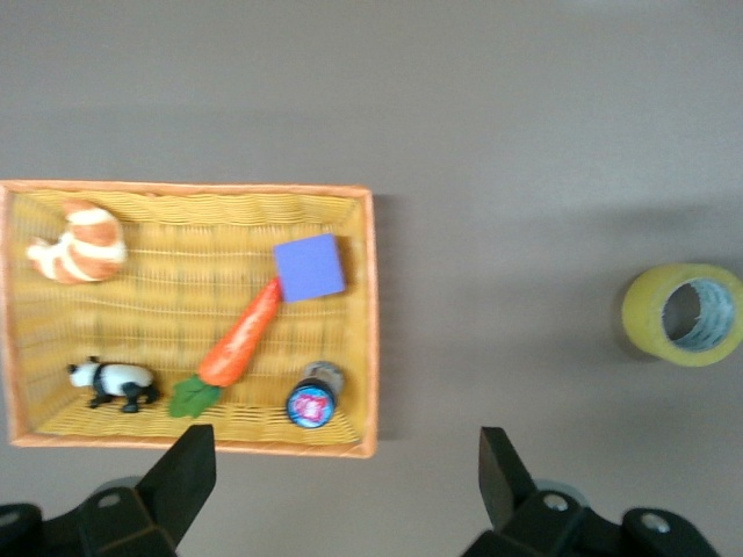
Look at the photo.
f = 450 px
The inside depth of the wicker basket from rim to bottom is 67 mm.
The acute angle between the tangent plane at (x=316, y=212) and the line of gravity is 26°.
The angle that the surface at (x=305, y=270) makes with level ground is 2°.
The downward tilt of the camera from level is 86°.
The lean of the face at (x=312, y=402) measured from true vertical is 90°.
